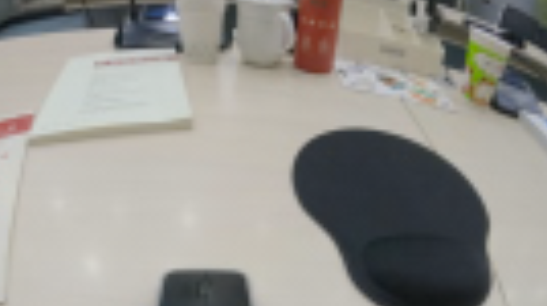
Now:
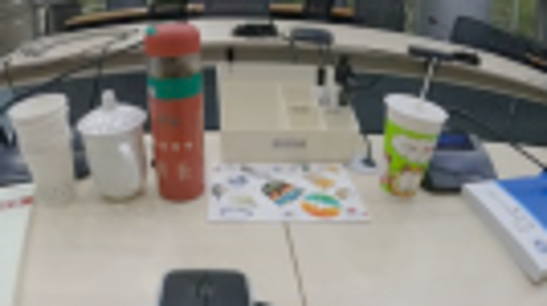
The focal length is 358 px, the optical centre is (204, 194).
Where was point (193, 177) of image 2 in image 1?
[330, 54]
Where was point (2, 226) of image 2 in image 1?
[153, 70]
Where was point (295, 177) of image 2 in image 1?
[398, 76]
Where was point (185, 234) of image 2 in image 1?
[328, 92]
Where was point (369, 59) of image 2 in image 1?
hidden
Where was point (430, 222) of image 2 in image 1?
[500, 126]
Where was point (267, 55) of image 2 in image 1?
hidden
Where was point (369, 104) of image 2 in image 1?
hidden
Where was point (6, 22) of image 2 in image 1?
out of view
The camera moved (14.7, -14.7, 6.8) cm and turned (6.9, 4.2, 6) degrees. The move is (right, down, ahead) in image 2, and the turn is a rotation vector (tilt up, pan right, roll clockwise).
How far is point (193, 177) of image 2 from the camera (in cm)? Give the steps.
Same point in image 1: (330, 54)
Lens distortion: too large to triangulate
Depth by eye: about 45.6 cm
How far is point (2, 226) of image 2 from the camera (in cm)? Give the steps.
Same point in image 1: (153, 70)
Lens distortion: too large to triangulate
Depth by eye: about 41.9 cm
